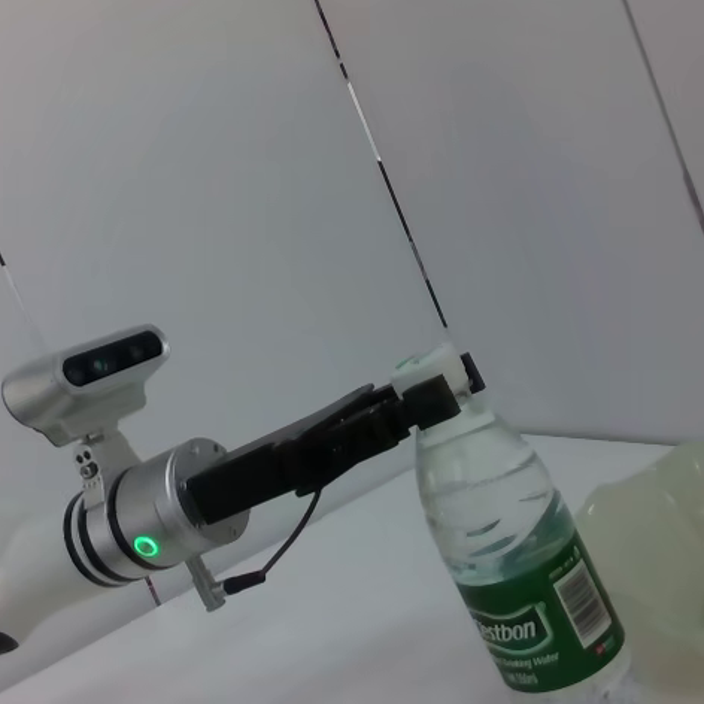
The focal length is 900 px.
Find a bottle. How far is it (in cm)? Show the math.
Pixel: (503, 528)
Edges: (447, 564), (567, 509)
Size in pixels = sqrt((567 - 447)**2 + (564 - 509)**2) = 132 px
Real size ~ 5.8 cm
Distance = focal length * real size / size in pixels = 900 * 5.8 / 132 = 39.5 cm
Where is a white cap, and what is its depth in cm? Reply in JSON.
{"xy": [443, 361], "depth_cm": 38.6}
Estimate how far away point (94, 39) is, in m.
0.88
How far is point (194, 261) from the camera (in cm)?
91.7
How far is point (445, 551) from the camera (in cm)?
40.1
